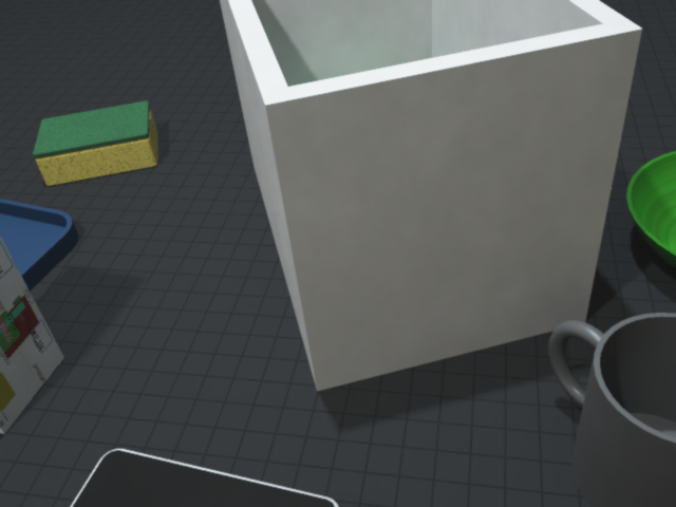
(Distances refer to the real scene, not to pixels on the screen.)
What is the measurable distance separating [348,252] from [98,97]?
0.575 meters

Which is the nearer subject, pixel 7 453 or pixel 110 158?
pixel 7 453

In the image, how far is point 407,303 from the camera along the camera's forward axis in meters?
0.446

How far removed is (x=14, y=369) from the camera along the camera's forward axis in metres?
0.476

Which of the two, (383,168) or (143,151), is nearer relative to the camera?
(383,168)

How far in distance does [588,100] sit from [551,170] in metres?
0.045

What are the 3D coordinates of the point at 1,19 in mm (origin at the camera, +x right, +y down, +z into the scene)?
(-536, -372, 1106)

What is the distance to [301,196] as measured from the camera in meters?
0.375

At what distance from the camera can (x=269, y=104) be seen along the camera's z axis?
13.27 inches

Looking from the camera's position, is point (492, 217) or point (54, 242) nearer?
point (492, 217)

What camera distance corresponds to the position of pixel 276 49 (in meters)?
0.620

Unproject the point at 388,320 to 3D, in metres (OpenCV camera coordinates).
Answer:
(0.033, 0.044, 0.452)

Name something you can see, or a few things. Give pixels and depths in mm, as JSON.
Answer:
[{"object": "mug", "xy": [607, 432], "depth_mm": 353}, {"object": "sponge", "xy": [96, 144], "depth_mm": 692}]

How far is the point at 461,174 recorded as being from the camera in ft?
1.286

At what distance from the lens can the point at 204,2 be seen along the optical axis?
1.077 m

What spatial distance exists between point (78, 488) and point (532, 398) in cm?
29.7

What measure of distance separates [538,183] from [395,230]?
8.9 centimetres

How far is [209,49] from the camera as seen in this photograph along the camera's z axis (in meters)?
0.939
